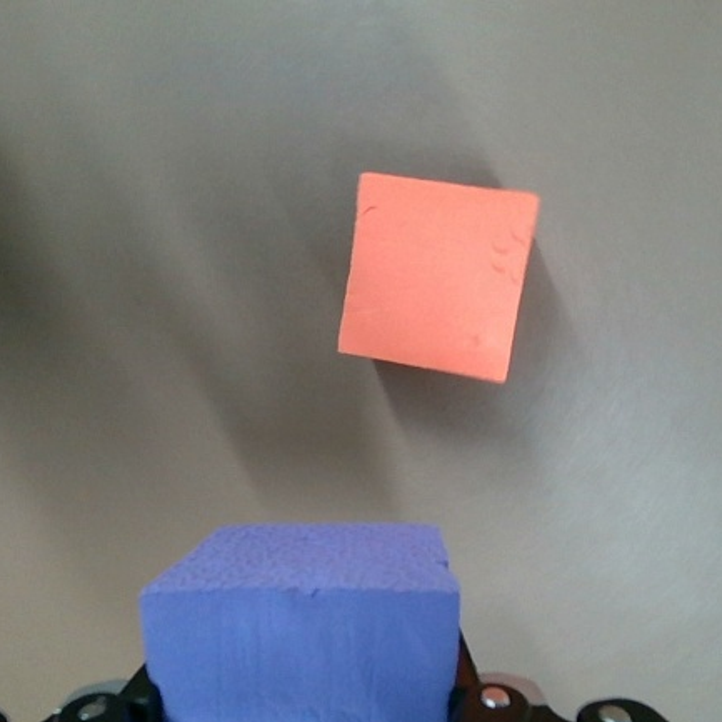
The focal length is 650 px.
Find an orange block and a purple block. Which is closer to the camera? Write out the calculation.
Orange block: at (441, 249), depth ≈ 21.4 cm
Purple block: at (302, 641), depth ≈ 11.6 cm
Depths: 11.6 < 21.4
Closer: purple block
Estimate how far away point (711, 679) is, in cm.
27.0
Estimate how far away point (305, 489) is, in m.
0.296
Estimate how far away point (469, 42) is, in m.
0.261
